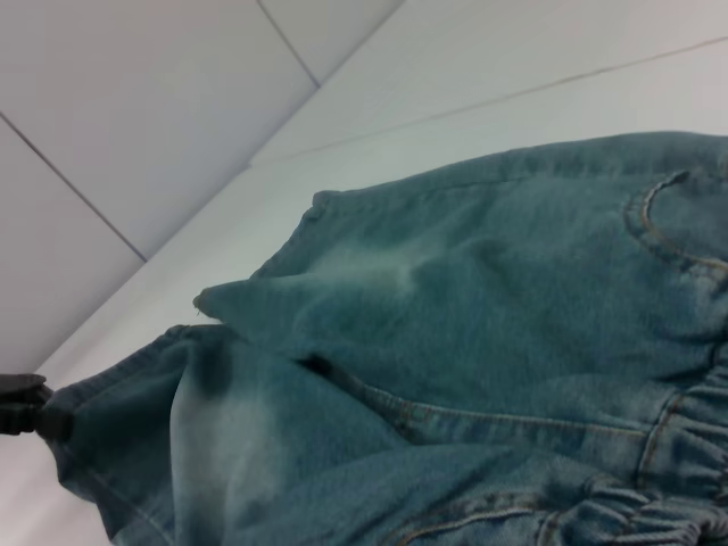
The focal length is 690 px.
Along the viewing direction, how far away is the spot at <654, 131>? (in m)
0.424 meters.
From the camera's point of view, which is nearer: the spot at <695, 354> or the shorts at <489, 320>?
The spot at <695, 354>.
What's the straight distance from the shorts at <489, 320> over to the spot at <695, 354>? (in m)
0.103 meters.
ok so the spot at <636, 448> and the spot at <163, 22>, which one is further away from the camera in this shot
The spot at <163, 22>.
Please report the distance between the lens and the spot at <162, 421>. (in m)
0.497 meters.
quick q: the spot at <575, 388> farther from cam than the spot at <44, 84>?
Nope.
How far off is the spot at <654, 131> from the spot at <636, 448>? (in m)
0.237 meters.
